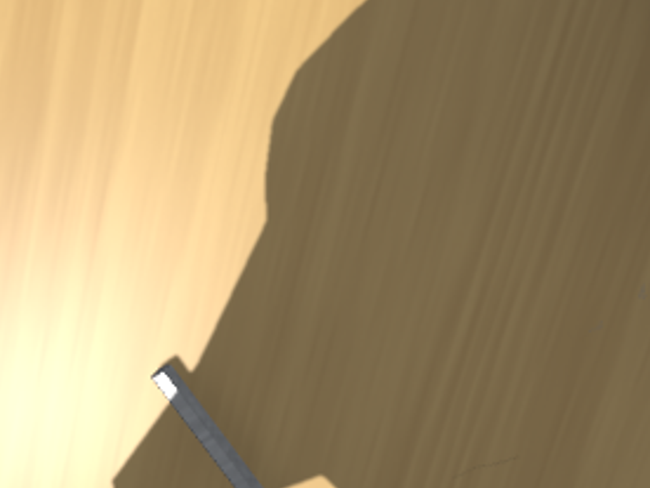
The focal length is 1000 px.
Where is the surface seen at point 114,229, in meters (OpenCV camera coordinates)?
(-0.026, -0.002, 0.123)

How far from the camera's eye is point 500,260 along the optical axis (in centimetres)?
12.0

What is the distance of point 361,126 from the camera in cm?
11.7

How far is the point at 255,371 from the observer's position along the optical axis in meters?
0.126

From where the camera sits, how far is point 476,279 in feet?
0.395

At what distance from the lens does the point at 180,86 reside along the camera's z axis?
0.118 meters

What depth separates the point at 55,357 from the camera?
5.01 inches

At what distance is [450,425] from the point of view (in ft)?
0.411

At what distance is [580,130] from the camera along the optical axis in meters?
0.115

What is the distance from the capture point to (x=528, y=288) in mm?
120
